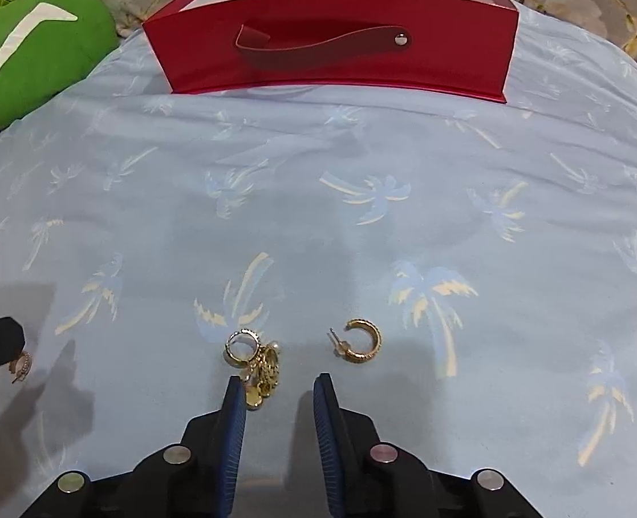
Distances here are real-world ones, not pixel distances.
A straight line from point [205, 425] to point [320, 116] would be 0.229 m long.
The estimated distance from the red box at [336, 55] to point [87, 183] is 0.223 m.
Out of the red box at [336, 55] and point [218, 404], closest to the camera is point [218, 404].
